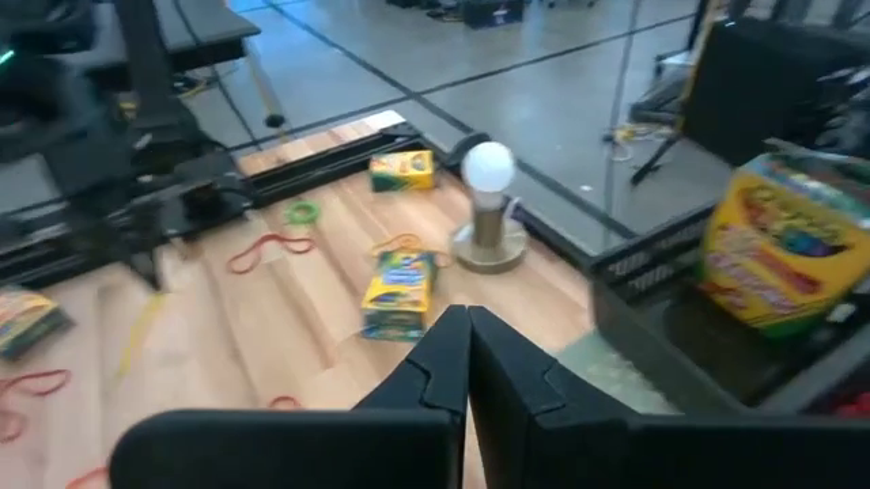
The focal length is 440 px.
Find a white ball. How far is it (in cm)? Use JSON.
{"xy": [487, 162], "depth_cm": 48.4}
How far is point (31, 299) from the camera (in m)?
0.523
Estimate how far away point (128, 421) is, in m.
0.428
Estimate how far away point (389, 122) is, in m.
0.869
